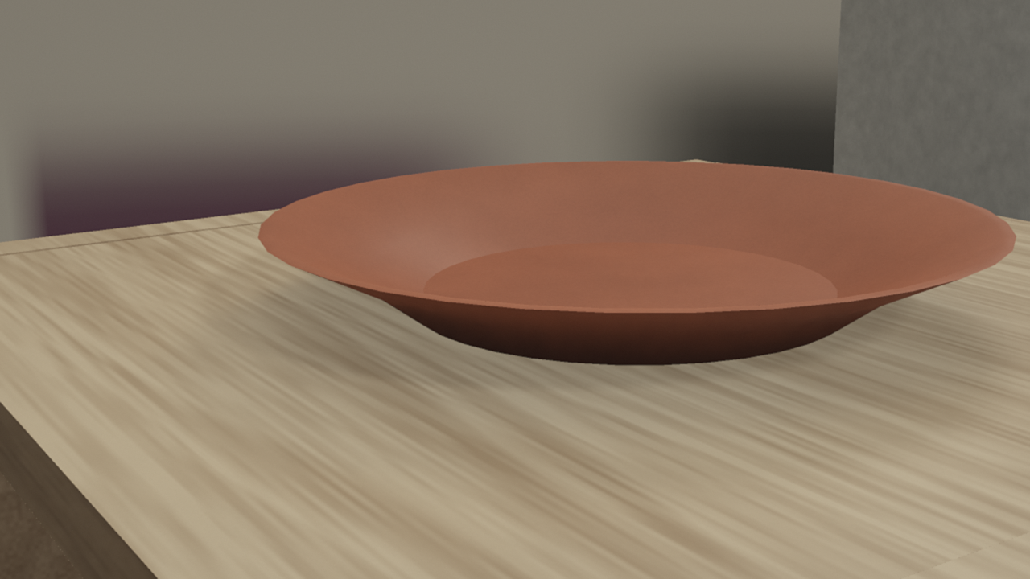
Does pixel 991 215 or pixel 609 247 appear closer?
pixel 991 215

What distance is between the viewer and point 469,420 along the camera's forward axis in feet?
0.855

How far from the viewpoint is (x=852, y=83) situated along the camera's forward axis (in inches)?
213.17

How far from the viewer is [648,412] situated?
26.4cm

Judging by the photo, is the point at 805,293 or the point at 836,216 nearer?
the point at 805,293

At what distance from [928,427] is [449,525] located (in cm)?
9.6

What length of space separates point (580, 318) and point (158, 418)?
83 millimetres

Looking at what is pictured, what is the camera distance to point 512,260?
37.3cm

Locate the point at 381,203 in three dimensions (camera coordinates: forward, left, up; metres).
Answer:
(0.384, 0.037, 0.024)

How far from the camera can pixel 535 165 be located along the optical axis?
421mm

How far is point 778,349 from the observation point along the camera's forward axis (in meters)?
0.298

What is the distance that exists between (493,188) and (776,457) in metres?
0.186

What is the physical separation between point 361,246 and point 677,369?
0.332ft

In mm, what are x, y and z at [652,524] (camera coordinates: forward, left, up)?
(213, -21, -36)

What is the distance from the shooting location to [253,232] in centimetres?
43.3

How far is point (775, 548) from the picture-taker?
0.205 metres

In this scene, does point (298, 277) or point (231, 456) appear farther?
point (298, 277)
